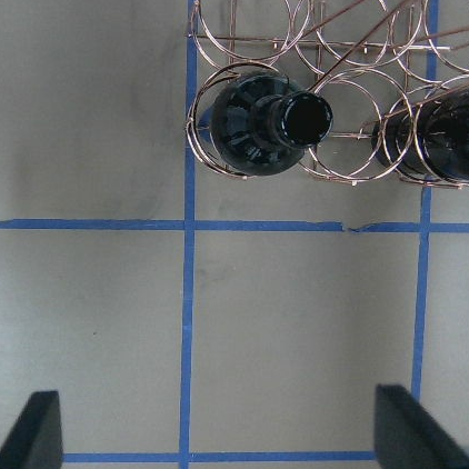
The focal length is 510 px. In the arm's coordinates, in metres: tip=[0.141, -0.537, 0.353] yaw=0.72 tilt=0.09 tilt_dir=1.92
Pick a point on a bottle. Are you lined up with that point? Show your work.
Bottle: at (266, 120)
Spot straight below the gripper: (178, 262)
Offset right in the image ~ 0.043 m
Offset up in the image ~ 0.105 m
Image right, in the arm's axes = (cos(yaw), sin(yaw)) = (cos(0.72), sin(0.72)) = (0.752, 0.659)
Image up, in the arm's axes = (-sin(yaw), cos(yaw)) = (-0.659, 0.752)
Move = offset right * image right + offset up * image up = 0.043 * (0.752, 0.659) + 0.105 * (-0.659, 0.752) = (-0.037, 0.107) m
New position = tip + move = (0.141, -0.537) + (-0.037, 0.107) = (0.104, -0.430) m
Distance to move = sqrt((-0.037)**2 + 0.107**2) = 0.113 m
Lined up (within 0.02 m)? 0.113 >= 0.02, so no
